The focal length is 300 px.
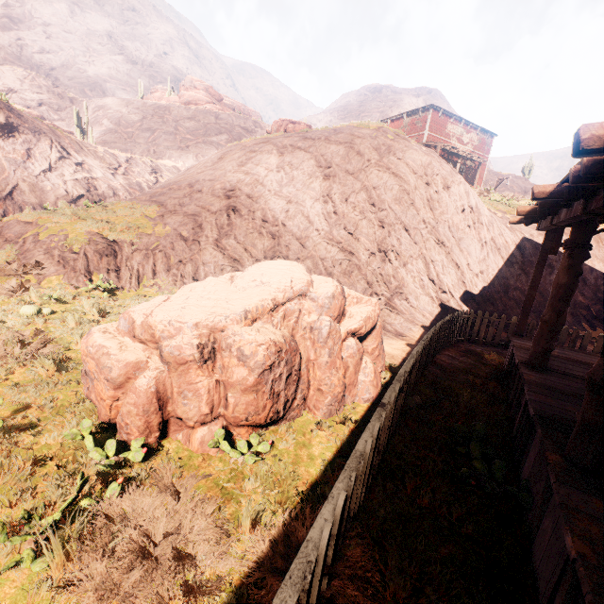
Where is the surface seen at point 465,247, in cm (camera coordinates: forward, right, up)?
(1220, 661, 219)

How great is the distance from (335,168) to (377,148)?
2152mm

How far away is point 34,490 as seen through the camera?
289cm

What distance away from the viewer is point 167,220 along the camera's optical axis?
12773 mm

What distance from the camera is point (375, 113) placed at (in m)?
63.8

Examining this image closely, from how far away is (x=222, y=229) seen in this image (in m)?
12.0

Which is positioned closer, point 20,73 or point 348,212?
point 348,212

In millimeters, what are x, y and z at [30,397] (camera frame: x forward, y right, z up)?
(4262, -3829, -1352)

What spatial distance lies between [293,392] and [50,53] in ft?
321

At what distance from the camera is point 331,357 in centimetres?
461

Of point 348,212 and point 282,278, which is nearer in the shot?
point 282,278

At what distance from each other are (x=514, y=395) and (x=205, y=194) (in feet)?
44.2

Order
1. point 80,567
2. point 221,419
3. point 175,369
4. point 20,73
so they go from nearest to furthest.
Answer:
point 80,567 < point 175,369 < point 221,419 < point 20,73

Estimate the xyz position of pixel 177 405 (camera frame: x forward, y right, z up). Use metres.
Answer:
(3.60, -1.48, -1.23)

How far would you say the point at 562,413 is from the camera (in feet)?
12.5

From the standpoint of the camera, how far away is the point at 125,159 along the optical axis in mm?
34094

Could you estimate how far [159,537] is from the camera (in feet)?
8.23

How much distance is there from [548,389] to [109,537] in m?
5.53

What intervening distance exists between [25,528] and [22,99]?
72185 millimetres

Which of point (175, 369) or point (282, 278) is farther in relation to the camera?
point (282, 278)

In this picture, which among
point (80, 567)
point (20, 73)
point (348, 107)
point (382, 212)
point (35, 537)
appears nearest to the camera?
point (80, 567)

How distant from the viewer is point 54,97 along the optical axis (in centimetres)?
5259

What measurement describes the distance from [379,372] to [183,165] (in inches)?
1835
